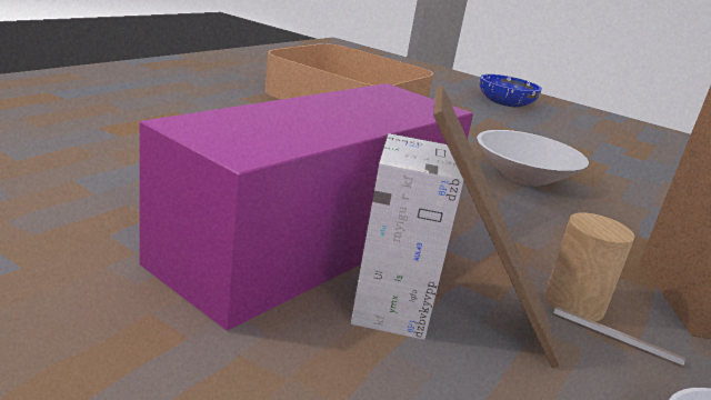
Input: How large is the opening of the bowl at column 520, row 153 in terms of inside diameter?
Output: ~10.8 cm
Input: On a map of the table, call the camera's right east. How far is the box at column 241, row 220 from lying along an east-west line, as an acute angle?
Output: ~50°
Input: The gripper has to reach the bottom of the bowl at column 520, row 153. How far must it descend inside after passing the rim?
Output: ~3.0 cm
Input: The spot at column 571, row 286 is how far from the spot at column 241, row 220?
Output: ~22.6 cm
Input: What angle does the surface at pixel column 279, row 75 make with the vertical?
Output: ~0°
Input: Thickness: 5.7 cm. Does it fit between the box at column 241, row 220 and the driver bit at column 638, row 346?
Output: Yes
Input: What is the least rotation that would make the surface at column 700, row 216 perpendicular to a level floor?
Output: ~0°
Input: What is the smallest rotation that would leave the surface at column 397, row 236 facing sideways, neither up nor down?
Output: ~0°
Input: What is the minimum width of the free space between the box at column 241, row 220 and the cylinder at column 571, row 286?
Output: ~10.6 cm
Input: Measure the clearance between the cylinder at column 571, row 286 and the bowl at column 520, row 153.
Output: ~16.5 cm
